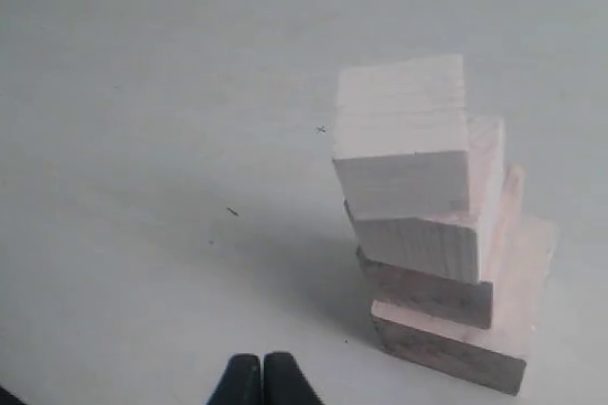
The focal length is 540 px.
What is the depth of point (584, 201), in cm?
36.8
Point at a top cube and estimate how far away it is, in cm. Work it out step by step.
Position in the image: (401, 132)
Edges: (394, 63), (405, 216)
Size in the image = sqrt((405 - 394)^2 + (216 - 63)^2) = 153 px
Real size: about 5.2 cm
Distance from the camera = focal length * real size / size in the image = 540 * 5.2 / 153 = 18.4 cm
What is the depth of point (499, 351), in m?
0.270
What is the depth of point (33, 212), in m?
0.550
